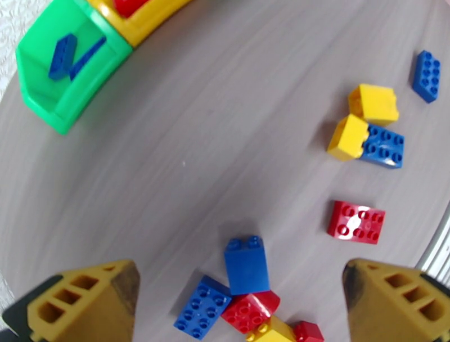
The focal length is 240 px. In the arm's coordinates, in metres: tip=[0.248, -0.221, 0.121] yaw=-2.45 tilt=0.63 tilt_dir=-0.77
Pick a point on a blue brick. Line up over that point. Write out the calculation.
Blue brick: at (246, 265)
Going straight down, the gripper lands at: (246, 239)
Offset right in the image ≈ 0.000 m
Offset up in the image ≈ -0.018 m
Image right, in the arm's axes = (cos(yaw), sin(yaw)) = (cos(-2.45), sin(-2.45)) = (-0.770, -0.638)
Image up, in the arm's axes = (-sin(yaw), cos(yaw)) = (0.638, -0.770)
Move = offset right × image right + offset up × image up = 0.000 × (-0.770, -0.638) + (-0.018) × (0.638, -0.770) = (-0.011, 0.014) m
Target = tip + move = (0.248, -0.221) + (-0.011, 0.014) = (0.237, -0.207) m
Distance to move = √((-0.011)² + 0.014²) = 0.018 m
Lined up before the move (within 0.02 m)? 0.018 < 0.02, so yes
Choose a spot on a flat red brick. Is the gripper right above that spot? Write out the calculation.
Flat red brick: at (355, 221)
Going straight down, the gripper lands at: (246, 239)
Offset right in the image ≈ 0.095 m
Offset up in the image ≈ 0.011 m
Image right, in the arm's axes = (cos(yaw), sin(yaw)) = (cos(-2.45), sin(-2.45)) = (-0.770, -0.638)
Image up, in the arm's axes = (-sin(yaw), cos(yaw)) = (0.638, -0.770)
Move = offset right × image right + offset up × image up = 0.095 × (-0.770, -0.638) + 0.011 × (0.638, -0.770) = (-0.066, -0.069) m
Target = tip + move = (0.248, -0.221) + (-0.066, -0.069) = (0.182, -0.290) m
Distance to move = √((-0.066)² + (-0.069)²) = 0.095 m
Lined up (within 0.02 m)? 0.095 ≥ 0.02, so no
